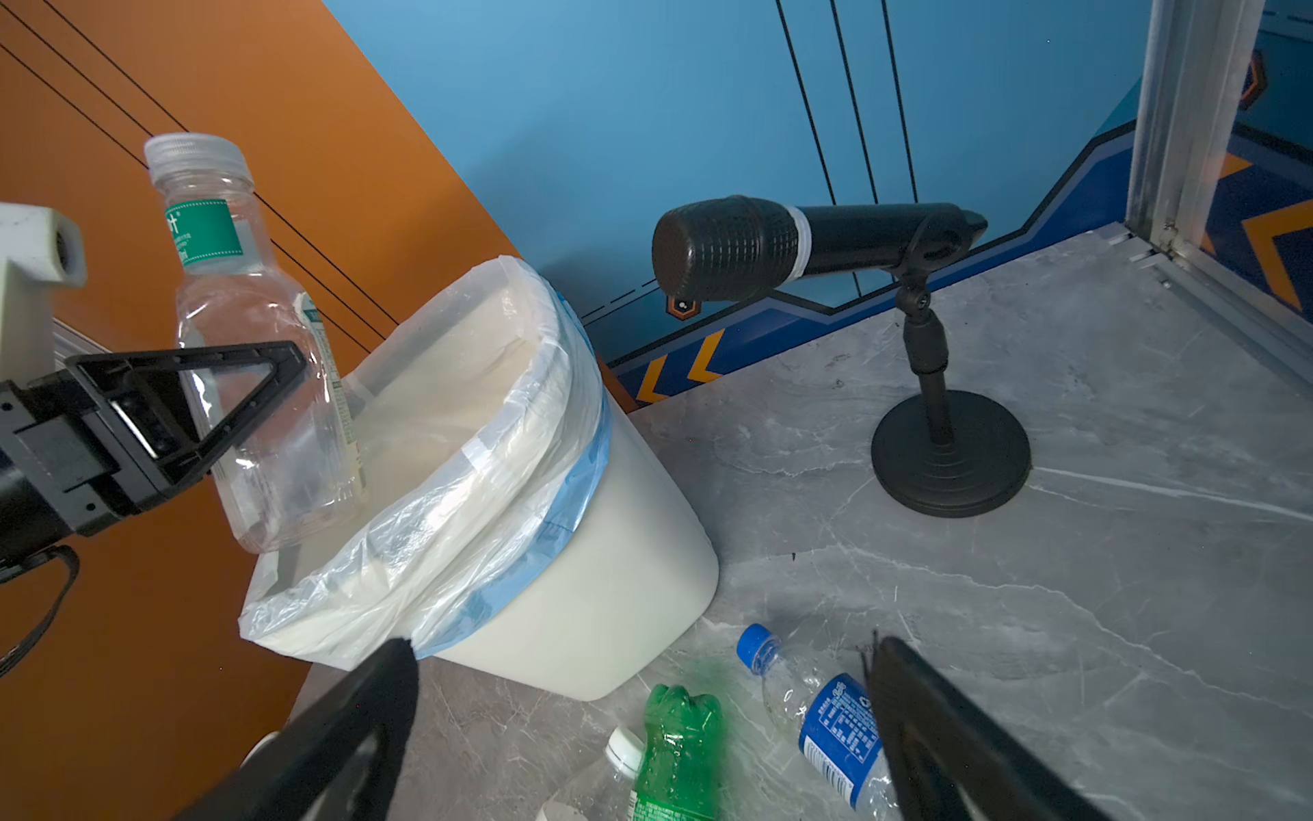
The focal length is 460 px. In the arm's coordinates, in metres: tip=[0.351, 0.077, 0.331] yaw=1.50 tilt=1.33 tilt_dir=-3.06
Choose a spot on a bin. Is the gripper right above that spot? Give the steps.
Bin: at (624, 568)
Spot straight below the gripper: below the picture
Error right in the picture ~ -0.117 m
Error up in the picture ~ 0.132 m
Picture right, in the arm's axes = (cos(yaw), sin(yaw)) = (cos(1.50), sin(1.50)) = (0.071, 0.997)
Picture up, in the arm's axes = (-sin(yaw), cos(yaw)) = (-0.997, 0.071)
Move = error right * picture right + error up * picture up = -0.117 * (0.071, 0.997) + 0.132 * (-0.997, 0.071) = (-0.140, -0.107) m
New position = tip + move = (0.351, 0.077) + (-0.140, -0.107) = (0.211, -0.030) m
Distance to move = sqrt((-0.140)**2 + (-0.107)**2) = 0.176 m
Lined up (within 0.02 m)? 0.176 >= 0.02, so no
